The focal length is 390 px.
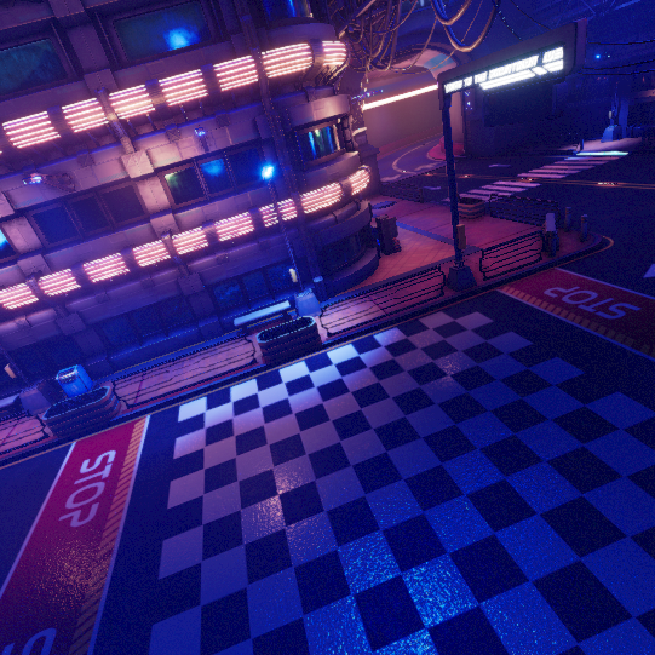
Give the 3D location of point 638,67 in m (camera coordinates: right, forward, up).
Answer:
(22.77, 29.81, 18.98)

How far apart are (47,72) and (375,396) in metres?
15.2

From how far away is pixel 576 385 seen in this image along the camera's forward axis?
9596 mm

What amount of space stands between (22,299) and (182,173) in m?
7.54

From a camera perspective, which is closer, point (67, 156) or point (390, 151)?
point (67, 156)

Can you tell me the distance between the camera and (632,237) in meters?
16.1

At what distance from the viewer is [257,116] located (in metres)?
14.6

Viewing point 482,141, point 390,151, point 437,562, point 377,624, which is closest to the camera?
point 377,624

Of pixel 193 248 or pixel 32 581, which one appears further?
pixel 193 248

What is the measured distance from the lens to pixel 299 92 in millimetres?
15089

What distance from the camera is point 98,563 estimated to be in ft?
27.2

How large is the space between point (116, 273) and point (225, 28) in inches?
373

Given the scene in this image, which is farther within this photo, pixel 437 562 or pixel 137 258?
pixel 137 258

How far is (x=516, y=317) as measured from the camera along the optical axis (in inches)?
511

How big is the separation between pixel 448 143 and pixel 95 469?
50.2 ft

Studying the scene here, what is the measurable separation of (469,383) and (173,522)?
27.2ft

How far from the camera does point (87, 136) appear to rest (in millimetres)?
13420

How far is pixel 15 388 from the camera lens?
52.8ft

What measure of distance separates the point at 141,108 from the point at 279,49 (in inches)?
199

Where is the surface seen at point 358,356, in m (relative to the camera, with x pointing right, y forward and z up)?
(1.07, 13.28, -1.02)

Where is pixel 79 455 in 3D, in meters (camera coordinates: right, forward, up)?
(-8.01, 12.14, -4.16)

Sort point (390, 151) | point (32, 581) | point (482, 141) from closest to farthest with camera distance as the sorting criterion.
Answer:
point (32, 581) → point (482, 141) → point (390, 151)

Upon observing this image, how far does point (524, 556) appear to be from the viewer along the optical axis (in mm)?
6396
